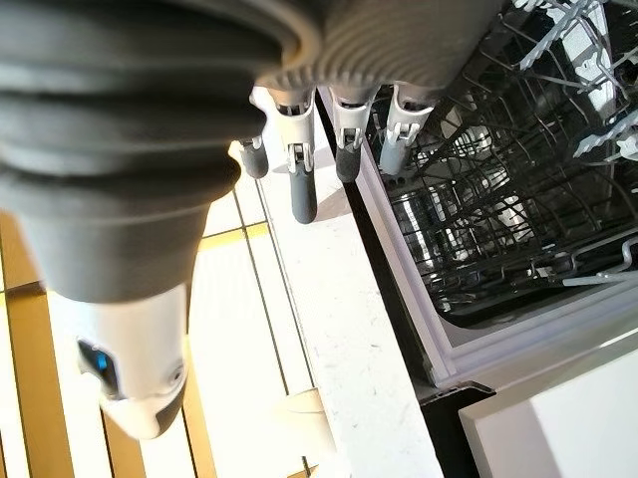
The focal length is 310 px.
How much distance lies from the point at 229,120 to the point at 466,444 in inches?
9.50

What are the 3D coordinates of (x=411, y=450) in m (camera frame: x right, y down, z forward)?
(0.058, 0.106, 0.171)

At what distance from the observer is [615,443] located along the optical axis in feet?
0.717

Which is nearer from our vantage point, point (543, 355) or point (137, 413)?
point (137, 413)

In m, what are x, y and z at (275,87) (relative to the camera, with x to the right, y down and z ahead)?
(-0.008, -0.048, 0.091)

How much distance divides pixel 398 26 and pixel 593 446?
0.299m

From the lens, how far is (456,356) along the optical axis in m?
0.220

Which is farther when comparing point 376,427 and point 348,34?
point 376,427

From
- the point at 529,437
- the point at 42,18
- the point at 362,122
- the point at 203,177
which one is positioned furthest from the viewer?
the point at 529,437

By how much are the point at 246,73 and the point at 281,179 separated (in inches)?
4.79

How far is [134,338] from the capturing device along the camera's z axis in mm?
68

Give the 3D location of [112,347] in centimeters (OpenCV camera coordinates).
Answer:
(-4.1, 2.0, 6.7)

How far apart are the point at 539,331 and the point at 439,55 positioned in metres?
0.245

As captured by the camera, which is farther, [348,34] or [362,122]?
[362,122]

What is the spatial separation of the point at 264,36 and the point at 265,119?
17 mm

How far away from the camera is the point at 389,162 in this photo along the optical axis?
0.159m

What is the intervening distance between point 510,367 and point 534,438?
4.6 centimetres

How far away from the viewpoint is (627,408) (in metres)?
0.225

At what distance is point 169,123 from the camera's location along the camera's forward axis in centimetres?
5.0

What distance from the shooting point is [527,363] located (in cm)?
23.2

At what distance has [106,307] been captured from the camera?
6.2 cm

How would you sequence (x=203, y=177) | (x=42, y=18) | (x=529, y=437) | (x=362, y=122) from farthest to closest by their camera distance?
1. (x=529, y=437)
2. (x=362, y=122)
3. (x=203, y=177)
4. (x=42, y=18)

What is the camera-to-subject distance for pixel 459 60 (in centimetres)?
8.0
